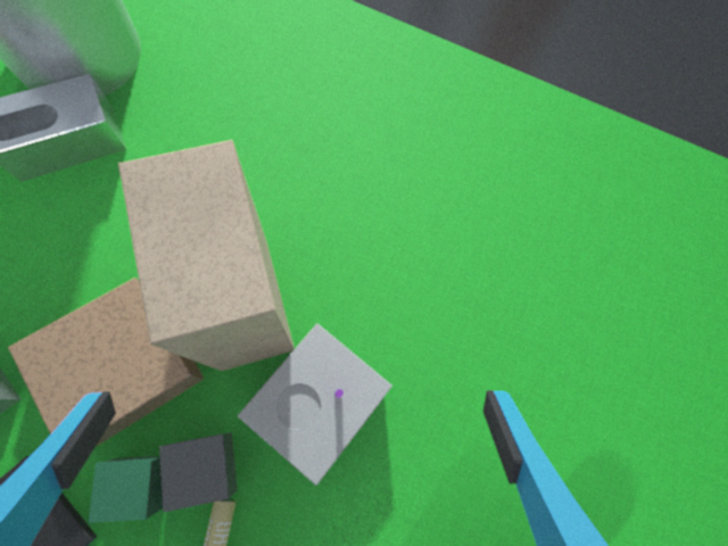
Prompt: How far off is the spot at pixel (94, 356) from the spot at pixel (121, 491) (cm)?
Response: 9 cm

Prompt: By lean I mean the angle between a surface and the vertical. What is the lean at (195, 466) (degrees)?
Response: 90 deg

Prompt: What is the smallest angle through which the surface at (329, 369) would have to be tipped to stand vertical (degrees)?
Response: 90 deg

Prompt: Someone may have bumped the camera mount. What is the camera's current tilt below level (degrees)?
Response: 73 deg

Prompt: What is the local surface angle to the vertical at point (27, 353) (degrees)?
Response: 90 deg

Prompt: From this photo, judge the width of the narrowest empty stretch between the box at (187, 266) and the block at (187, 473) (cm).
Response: 4 cm

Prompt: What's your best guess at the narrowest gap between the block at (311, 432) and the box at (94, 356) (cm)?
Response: 4 cm

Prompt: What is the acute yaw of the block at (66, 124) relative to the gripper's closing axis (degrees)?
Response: 23 deg

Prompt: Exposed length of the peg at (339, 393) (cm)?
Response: 3 cm

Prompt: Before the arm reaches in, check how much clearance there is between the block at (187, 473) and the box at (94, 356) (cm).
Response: 3 cm

